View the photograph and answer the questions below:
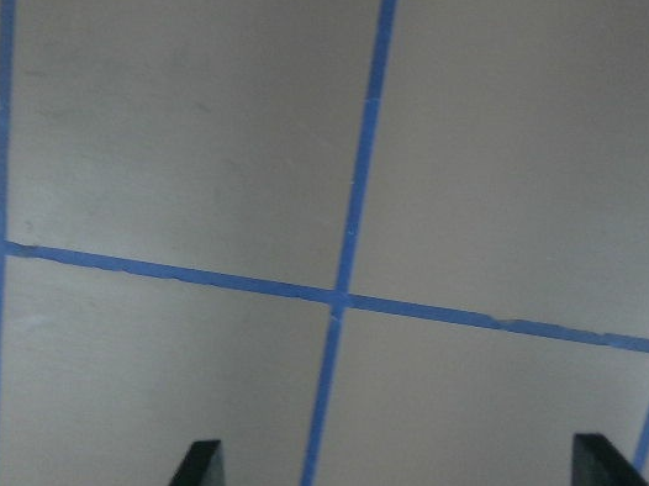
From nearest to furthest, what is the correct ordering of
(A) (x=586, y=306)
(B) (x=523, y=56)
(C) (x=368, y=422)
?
(B) (x=523, y=56)
(A) (x=586, y=306)
(C) (x=368, y=422)

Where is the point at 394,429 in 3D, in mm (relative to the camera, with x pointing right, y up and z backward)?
(51, -136, -417)

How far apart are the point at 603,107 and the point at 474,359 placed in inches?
7.47

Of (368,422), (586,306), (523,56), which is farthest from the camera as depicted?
(368,422)

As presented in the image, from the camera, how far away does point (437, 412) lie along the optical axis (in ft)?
1.352

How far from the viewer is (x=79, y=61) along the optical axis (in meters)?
0.376

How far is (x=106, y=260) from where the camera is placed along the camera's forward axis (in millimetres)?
403

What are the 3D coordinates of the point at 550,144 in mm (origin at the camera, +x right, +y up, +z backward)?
(148, 64, -369)

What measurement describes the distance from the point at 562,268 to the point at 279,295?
0.195m

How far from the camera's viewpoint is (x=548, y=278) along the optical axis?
387 millimetres

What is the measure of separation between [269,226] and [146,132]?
10.1 centimetres

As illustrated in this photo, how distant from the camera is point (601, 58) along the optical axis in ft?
1.170

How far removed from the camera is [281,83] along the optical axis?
37.1 centimetres

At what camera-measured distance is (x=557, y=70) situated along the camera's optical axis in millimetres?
360

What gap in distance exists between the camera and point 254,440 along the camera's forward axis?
0.425 m

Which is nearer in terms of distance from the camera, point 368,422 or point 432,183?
point 432,183

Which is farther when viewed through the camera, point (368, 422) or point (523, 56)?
point (368, 422)

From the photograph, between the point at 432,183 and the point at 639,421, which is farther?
the point at 639,421

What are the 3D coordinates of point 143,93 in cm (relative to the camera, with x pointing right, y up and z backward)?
(-11.7, 9.7, -37.8)

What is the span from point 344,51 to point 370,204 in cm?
10.0

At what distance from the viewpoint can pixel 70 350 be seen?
418 mm

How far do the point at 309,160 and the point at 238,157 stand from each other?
0.047m

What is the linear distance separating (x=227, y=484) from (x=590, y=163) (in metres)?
0.346
